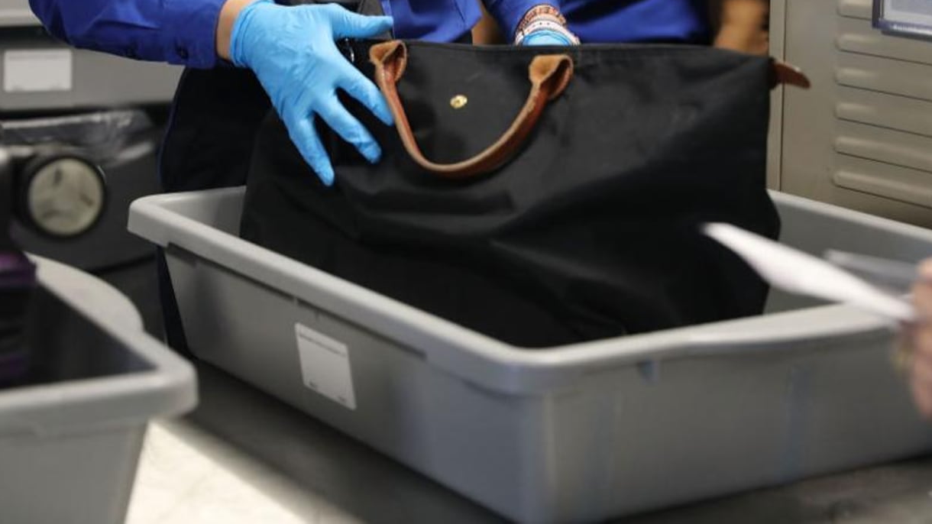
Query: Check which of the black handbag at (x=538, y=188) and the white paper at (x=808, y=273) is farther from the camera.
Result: the black handbag
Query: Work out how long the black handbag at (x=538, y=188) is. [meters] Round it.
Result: 0.4 m
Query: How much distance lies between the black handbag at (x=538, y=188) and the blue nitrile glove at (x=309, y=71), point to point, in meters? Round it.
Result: 0.3 m
